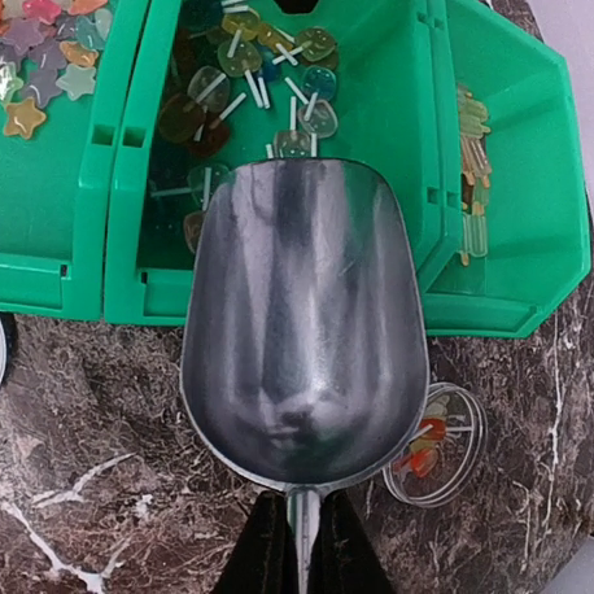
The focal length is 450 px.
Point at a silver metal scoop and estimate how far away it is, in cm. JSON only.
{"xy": [305, 379], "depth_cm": 8.7}
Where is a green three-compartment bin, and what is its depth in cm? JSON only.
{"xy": [3, 214], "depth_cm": 17.5}
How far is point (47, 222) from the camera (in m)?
0.183
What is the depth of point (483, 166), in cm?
27.8
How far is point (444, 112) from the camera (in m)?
0.174
